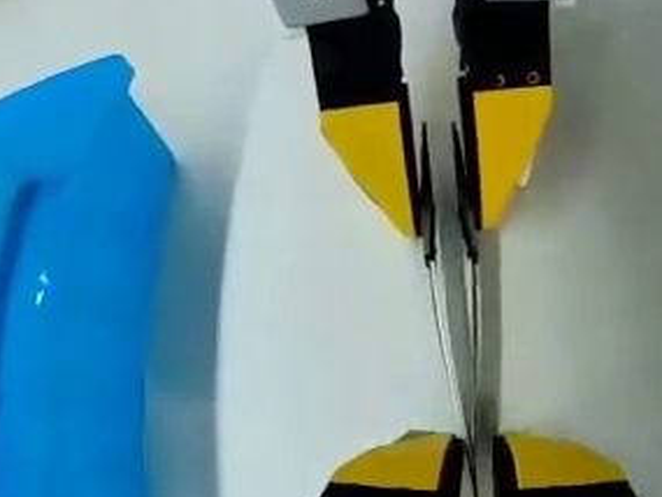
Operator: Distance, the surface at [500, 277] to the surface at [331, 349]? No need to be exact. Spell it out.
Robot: Fifty-four millimetres.
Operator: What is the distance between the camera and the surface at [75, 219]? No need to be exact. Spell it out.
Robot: One hundred thirty millimetres.
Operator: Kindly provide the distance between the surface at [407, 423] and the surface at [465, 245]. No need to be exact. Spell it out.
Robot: Fifty-six millimetres.
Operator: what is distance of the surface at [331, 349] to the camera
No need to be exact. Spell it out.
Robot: One hundred forty-four millimetres.
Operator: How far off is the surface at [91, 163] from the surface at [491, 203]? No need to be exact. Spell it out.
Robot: One hundred twenty millimetres.
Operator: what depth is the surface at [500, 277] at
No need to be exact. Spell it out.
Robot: One hundred thirty-eight millimetres.
